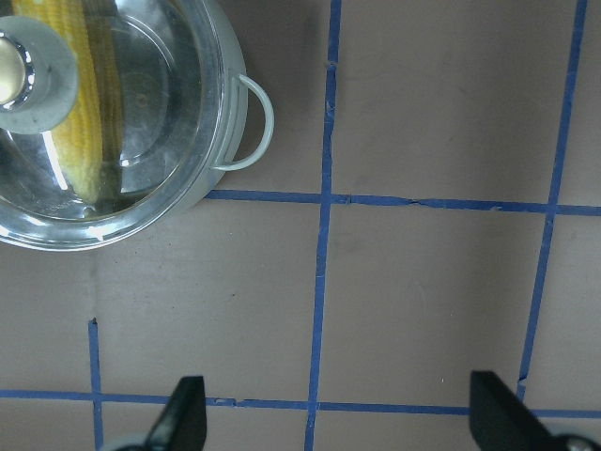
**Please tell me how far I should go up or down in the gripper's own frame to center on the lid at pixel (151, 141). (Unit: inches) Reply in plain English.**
The up/down move of the end effector in its own frame that lines it up with the lid at pixel (151, 141) is 4.5 in up.

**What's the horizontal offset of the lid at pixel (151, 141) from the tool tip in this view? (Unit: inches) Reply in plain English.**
Taken left-right from the claw, the lid at pixel (151, 141) is located 6.0 in to the left.

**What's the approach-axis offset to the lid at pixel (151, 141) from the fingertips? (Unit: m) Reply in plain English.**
Projected onto the approach axis, the distance from the fingertips to the lid at pixel (151, 141) comes to 0.252 m.

